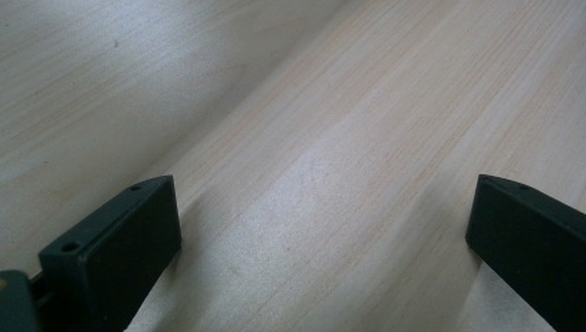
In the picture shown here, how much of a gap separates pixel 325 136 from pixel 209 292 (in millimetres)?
79

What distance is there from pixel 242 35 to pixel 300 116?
2.44 inches

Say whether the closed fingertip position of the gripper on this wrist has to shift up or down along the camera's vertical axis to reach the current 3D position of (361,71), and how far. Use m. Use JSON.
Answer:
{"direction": "up", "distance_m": 0.056}

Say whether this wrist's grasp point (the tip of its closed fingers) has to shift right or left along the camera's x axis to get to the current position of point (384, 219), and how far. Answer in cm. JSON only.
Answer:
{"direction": "right", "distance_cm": 2.6}

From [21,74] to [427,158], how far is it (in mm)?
202

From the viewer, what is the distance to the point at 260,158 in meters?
0.129

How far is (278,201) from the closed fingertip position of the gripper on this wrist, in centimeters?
1.9

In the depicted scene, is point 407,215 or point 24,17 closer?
point 407,215

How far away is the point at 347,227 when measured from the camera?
11.7 centimetres

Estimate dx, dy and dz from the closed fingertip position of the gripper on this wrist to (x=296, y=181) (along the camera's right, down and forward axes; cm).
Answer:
(-0.8, -0.1, 1.2)

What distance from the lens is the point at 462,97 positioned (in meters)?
0.146

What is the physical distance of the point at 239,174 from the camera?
126 mm

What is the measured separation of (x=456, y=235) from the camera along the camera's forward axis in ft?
0.364

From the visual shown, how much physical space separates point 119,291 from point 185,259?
30 millimetres

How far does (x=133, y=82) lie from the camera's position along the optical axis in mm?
149

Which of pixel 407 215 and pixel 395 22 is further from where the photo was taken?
pixel 395 22

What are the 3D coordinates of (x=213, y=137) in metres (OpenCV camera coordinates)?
(-0.035, -0.013, 0.134)

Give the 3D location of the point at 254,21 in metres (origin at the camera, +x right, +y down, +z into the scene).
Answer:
(-0.021, -0.081, 0.167)

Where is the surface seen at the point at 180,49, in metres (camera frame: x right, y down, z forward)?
(-0.060, -0.062, 0.159)

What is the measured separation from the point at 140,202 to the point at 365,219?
0.265 feet

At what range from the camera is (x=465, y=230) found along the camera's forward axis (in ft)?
0.351

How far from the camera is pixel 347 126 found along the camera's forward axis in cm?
13.7

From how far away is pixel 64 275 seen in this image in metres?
0.054

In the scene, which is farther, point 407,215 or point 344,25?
point 344,25

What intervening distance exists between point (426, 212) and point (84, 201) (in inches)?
5.43
